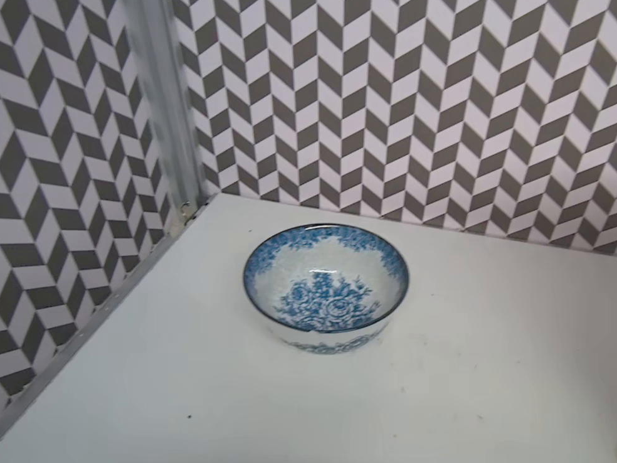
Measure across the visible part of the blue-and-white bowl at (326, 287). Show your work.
Real size ≈ 10.0 cm
Edges: (284, 326), (368, 231)
Apparent size = sqrt((368 - 284)^2 + (326 - 231)^2) = 127 px
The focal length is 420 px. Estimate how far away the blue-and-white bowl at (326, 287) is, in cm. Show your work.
Distance from the camera = focal length * real size / apparent size = 420 * 10.0 / 127 = 33.1 cm
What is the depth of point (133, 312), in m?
0.346
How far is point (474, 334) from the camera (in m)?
0.340
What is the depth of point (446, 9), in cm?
37.8
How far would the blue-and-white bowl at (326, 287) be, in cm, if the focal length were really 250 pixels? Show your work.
Distance from the camera = focal length * real size / apparent size = 250 * 10.0 / 127 = 19.7 cm
